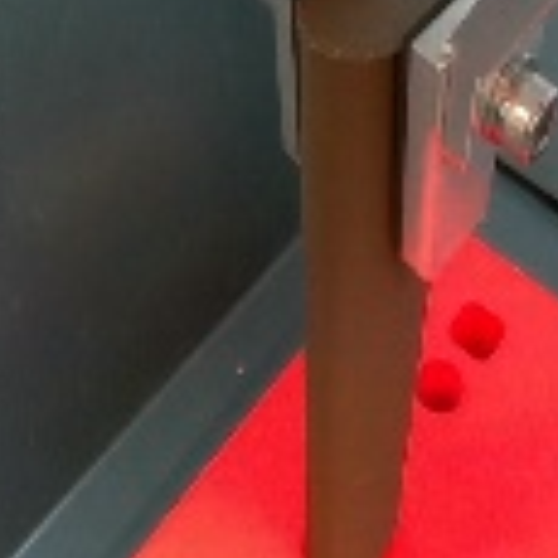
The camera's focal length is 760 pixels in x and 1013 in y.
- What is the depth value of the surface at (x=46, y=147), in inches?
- Roughly 10.9 inches
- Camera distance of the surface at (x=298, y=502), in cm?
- Roughly 25.3 centimeters
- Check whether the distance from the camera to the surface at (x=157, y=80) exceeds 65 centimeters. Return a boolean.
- False
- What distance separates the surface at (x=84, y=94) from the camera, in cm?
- Roughly 28.2 centimeters
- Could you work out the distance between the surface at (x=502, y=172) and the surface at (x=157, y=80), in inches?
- Roughly 7.5 inches
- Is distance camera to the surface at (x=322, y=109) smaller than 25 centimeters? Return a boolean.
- True
